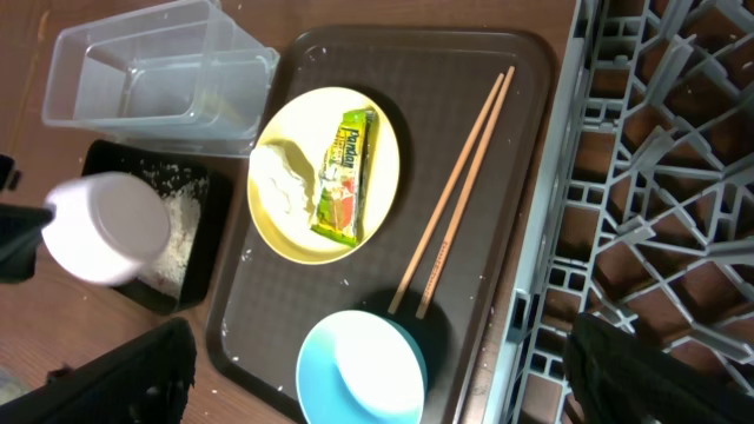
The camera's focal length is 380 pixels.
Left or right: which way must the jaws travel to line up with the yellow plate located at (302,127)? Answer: left
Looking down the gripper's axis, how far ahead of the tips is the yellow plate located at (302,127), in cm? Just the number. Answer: 35.7
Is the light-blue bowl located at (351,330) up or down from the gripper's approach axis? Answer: down
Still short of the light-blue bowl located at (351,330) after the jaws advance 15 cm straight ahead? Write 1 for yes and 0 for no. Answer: 1
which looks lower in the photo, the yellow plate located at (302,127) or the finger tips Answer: the finger tips
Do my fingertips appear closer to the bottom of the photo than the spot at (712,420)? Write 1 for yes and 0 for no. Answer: 0
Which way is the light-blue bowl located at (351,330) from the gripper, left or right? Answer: left
